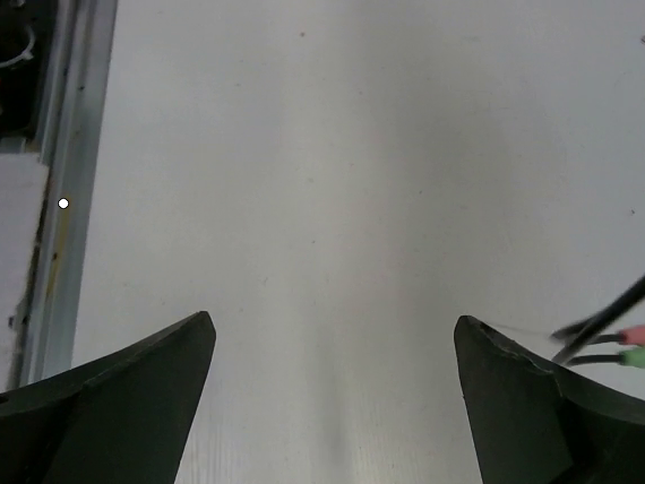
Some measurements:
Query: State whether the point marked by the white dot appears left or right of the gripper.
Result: left
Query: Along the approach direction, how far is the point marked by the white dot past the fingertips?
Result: 22.5 centimetres
